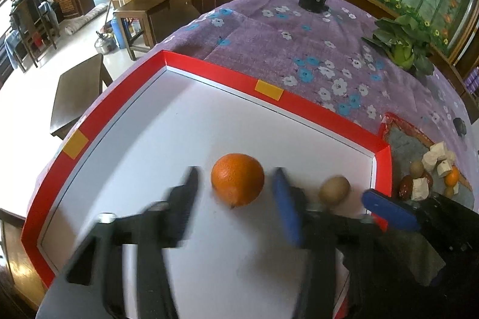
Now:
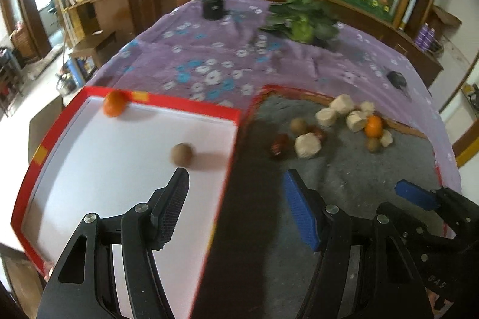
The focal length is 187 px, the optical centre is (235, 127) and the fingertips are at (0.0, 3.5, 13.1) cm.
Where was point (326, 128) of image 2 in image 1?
[430, 174]
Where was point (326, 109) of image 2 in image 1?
[430, 152]
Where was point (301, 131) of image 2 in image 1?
[418, 174]
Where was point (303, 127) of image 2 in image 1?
[421, 170]
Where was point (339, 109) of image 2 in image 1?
[439, 156]
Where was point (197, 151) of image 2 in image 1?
[350, 186]
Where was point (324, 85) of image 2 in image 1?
[425, 123]
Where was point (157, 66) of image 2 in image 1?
[264, 49]
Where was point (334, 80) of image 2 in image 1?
[428, 119]
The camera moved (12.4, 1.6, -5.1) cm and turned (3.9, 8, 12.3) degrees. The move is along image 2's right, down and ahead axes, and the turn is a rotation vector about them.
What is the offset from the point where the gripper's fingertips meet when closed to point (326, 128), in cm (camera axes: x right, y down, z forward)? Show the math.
Match in image 1: (430, 174)
Lens distortion: too large to triangulate
Depth by eye ~ 22.6 cm
Right of the camera ~ 12.0 cm
Down from the camera ~ 0.1 cm
From the fingertips = (right, down, depth) - fingertips = (12.0, 0.1, 22.6) - (0.0, 3.5, 13.1) = (12.0, -3.4, 9.5) cm
Would closing now pinch that exact spot? no
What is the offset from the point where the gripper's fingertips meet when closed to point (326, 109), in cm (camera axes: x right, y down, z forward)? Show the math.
Match in image 1: (430, 152)
Lens distortion: too large to triangulate
Depth by eye ~ 23.0 cm
Right of the camera ~ 12.2 cm
Down from the camera ~ -2.5 cm
From the fingertips = (right, down, depth) - fingertips = (12.2, -2.5, 23.0) - (0.0, 3.5, 13.1) = (12.2, -6.0, 9.9) cm
Would closing now pinch that exact spot? no
